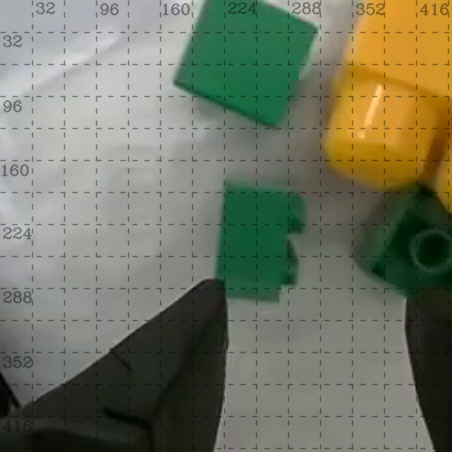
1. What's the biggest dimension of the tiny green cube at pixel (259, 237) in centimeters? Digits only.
3.3
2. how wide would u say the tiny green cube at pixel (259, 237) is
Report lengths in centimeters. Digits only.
2.0
